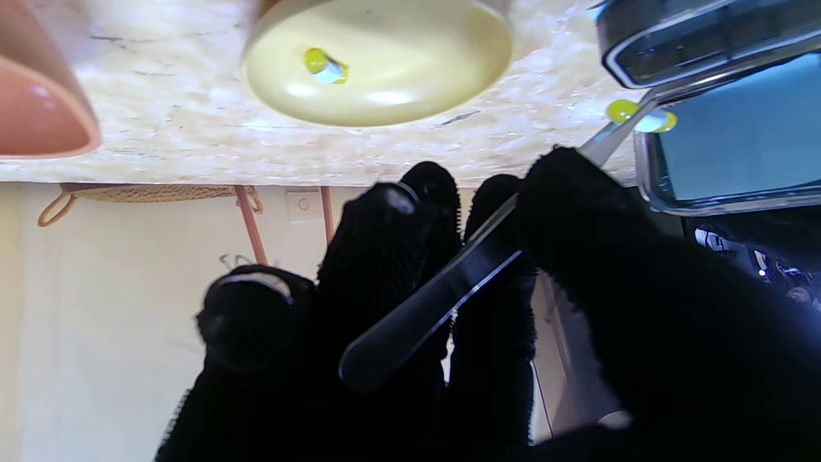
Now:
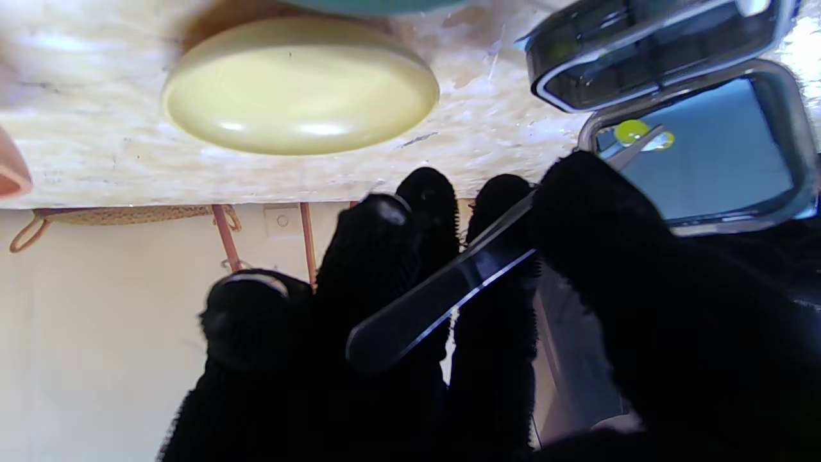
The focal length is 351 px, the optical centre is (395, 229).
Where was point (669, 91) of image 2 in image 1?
[735, 66]
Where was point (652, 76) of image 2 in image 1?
[724, 49]
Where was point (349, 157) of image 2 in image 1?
[386, 136]
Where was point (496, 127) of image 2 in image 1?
[538, 107]
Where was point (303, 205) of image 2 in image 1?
[323, 189]
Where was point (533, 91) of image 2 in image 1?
[603, 61]
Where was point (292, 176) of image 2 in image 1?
[324, 155]
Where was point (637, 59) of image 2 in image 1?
[711, 30]
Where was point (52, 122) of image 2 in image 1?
[109, 83]
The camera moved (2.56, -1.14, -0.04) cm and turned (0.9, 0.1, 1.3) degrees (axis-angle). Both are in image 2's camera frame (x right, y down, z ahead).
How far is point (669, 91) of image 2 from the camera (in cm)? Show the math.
Same point in image 1: (735, 66)
Lens distortion: too large to triangulate
Depth ≈ 14.5 cm
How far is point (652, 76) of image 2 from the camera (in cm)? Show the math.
Same point in image 1: (724, 49)
Lens distortion: too large to triangulate
Depth ≈ 13.6 cm
